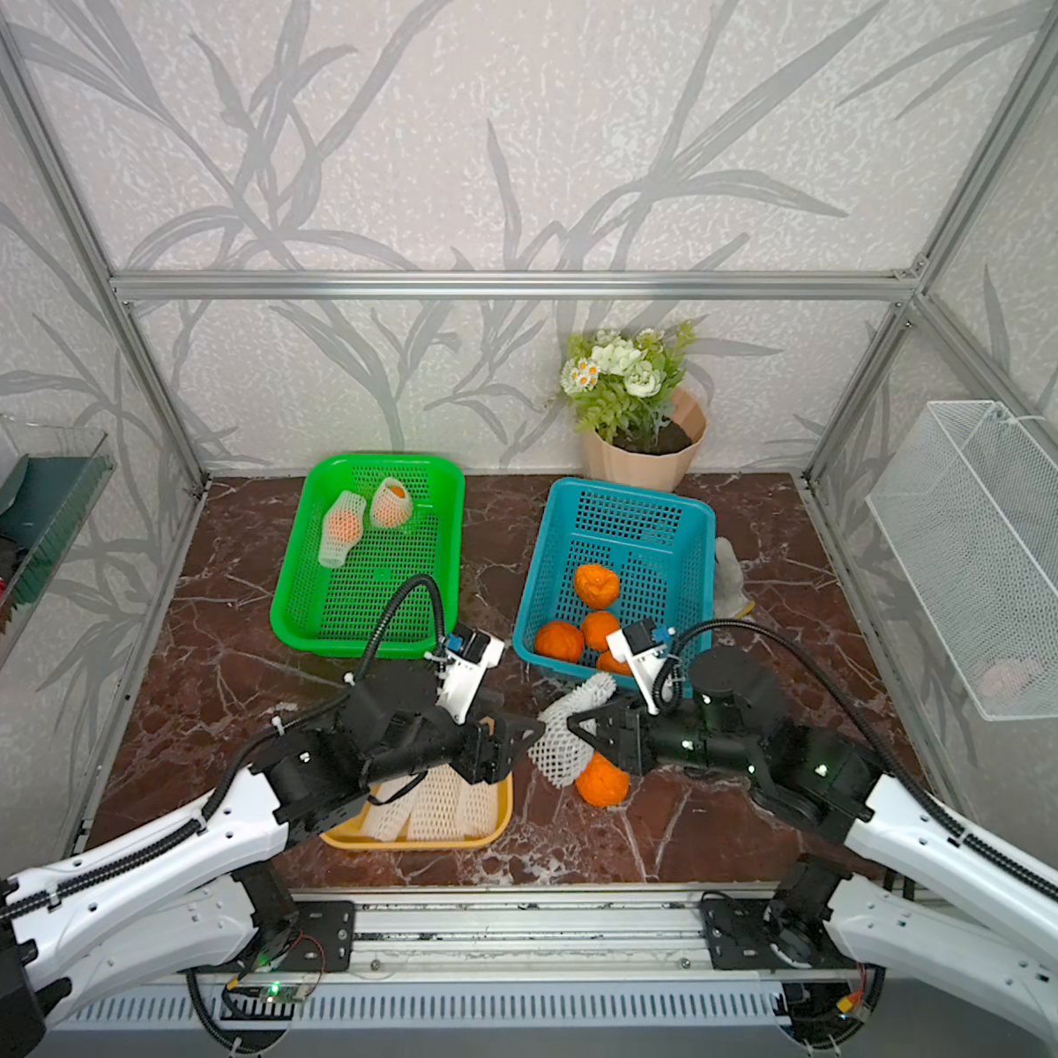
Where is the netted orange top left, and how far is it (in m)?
(344, 519), 1.069 m
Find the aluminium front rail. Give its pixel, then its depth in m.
(393, 937), 0.761 m
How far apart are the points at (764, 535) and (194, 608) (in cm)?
97.2
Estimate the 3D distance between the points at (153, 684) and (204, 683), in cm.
7.6
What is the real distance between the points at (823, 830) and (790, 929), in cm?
19.0
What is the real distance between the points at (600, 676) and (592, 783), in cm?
18.9
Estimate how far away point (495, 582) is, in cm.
108.9
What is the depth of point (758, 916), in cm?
76.0
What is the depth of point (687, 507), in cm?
104.2
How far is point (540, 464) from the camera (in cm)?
125.7
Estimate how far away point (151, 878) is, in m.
0.457
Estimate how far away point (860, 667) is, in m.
0.977
